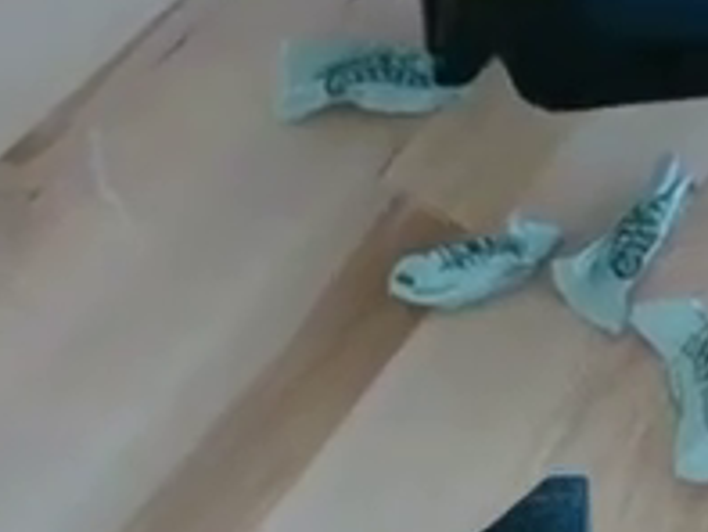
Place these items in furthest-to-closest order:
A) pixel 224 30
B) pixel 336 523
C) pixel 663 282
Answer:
pixel 224 30 → pixel 663 282 → pixel 336 523

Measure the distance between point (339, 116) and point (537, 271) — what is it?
0.265ft

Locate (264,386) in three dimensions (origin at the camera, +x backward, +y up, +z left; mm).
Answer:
(-324, -32, 22)

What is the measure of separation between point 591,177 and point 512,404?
0.079 m

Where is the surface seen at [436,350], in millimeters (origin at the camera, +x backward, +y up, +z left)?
(-324, -23, -23)

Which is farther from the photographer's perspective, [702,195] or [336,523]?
[702,195]

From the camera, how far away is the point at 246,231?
1.149 ft

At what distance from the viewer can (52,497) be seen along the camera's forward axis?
1.029 feet

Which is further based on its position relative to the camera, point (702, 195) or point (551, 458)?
point (702, 195)

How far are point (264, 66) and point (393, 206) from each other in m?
0.067

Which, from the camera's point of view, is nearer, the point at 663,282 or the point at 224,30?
the point at 663,282

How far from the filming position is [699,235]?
336 mm

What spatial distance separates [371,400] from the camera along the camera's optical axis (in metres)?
0.319

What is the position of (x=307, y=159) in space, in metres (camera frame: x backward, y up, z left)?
(-0.361, 0.031, 0.012)

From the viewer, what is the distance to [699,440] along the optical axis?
29.3 cm

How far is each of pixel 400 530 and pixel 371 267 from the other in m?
0.078

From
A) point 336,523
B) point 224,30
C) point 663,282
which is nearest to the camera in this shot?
point 336,523

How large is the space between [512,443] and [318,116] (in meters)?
0.122

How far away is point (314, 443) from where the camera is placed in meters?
0.314

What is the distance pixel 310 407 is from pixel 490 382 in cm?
4.8

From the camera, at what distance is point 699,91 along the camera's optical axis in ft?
0.843

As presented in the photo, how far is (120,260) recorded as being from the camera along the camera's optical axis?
34.9cm

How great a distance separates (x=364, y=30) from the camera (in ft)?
1.268
